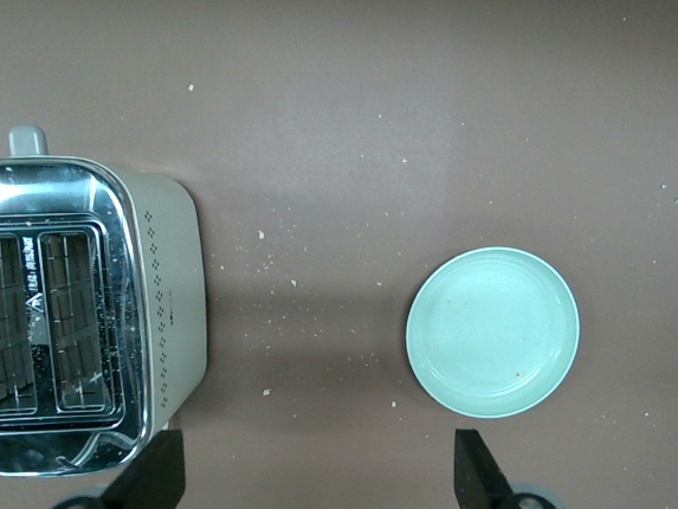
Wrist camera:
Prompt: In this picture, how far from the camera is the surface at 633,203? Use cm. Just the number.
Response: 52

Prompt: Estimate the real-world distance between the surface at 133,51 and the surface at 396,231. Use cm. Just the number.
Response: 35

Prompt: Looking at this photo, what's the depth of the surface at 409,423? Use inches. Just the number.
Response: 21

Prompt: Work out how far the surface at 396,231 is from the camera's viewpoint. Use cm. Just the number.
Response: 52

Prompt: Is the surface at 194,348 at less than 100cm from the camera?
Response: Yes

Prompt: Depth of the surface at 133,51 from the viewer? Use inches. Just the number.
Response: 20

